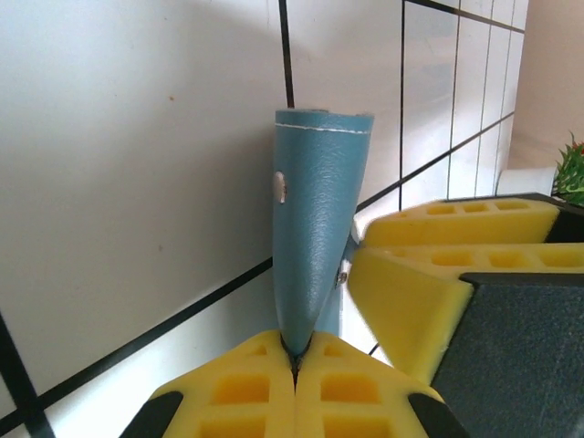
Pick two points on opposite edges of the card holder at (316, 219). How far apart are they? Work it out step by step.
Actual size ≈ 4.8 cm
Opposite edges: (312, 333), (324, 111)
Size in pixels = √((324 − 312)² + (333 − 111)²) = 222 px
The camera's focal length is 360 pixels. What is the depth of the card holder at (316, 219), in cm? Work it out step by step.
Depth = focal length × actual size / size in pixels = 360 × 4.8 / 222 = 7.8 cm
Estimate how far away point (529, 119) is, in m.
0.534
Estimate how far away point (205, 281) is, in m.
0.113
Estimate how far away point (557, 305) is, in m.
0.075
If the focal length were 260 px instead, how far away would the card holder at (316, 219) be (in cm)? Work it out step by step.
Depth = focal length × actual size / size in pixels = 260 × 4.8 / 222 = 5.6 cm
